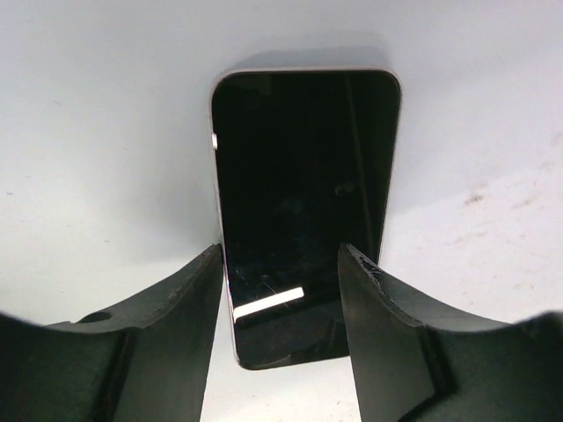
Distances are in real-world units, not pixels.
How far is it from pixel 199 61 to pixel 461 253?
0.151m

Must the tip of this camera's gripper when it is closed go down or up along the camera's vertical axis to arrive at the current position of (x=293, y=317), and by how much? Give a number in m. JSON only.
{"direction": "down", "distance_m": 0.037}

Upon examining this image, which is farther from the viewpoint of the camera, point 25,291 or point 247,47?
point 25,291

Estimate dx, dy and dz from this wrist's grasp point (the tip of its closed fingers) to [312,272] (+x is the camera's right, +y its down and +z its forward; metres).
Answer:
(0.017, 0.012, 0.008)

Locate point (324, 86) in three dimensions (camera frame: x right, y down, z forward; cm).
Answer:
(1.6, -4.4, 12.4)

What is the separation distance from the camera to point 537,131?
14.9cm

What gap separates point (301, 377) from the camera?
0.190m

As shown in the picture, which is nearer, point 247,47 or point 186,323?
point 186,323

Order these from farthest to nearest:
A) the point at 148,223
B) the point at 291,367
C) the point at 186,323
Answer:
1. the point at 291,367
2. the point at 148,223
3. the point at 186,323

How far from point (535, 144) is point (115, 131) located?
6.98 inches

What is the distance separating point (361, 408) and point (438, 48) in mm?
131

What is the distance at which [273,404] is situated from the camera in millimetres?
196

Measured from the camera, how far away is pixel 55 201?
0.130 meters

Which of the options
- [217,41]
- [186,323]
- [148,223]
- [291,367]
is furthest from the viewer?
[291,367]

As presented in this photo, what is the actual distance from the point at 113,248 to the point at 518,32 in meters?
0.182

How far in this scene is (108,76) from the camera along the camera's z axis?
11.5 cm

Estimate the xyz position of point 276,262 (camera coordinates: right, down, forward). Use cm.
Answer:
(-0.2, 2.5, 15.2)

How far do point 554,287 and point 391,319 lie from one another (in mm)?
179

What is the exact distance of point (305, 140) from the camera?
0.431 feet

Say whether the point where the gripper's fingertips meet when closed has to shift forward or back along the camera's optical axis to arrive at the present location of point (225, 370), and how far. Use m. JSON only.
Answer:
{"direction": "forward", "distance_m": 0.029}

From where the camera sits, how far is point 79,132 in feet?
0.397

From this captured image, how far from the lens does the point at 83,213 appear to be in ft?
0.436

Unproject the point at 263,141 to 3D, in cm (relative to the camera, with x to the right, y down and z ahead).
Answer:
(-0.6, -2.5, 12.9)

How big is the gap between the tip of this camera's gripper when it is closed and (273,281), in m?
0.018

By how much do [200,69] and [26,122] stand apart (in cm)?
6.2

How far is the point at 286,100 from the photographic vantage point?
4.89 inches

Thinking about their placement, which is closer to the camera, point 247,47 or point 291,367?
point 247,47
